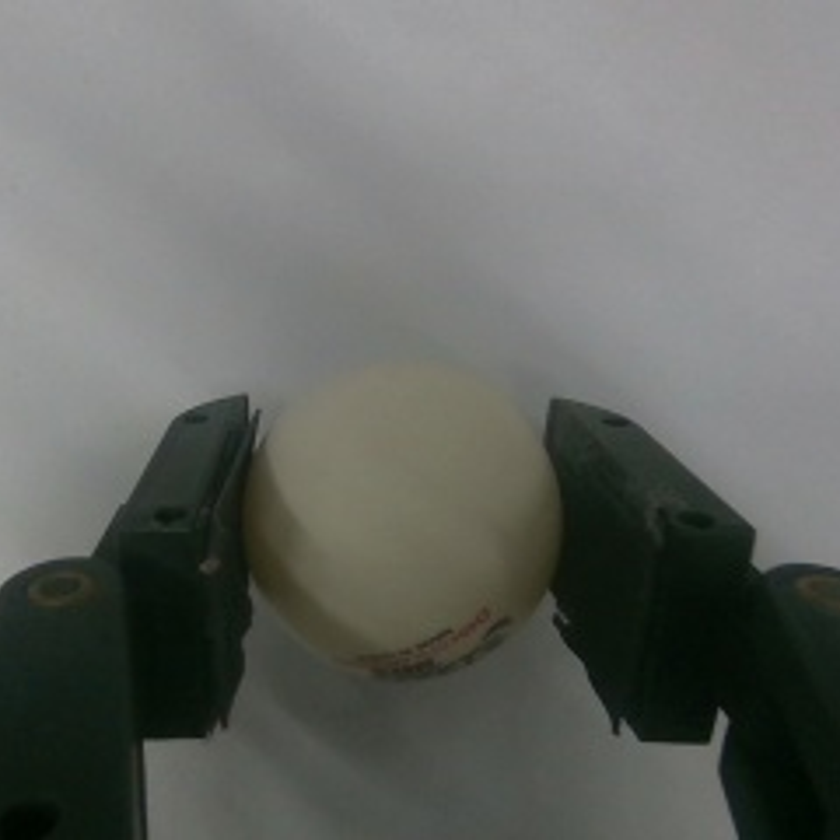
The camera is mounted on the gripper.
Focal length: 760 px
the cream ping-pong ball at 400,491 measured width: 3.0 cm.
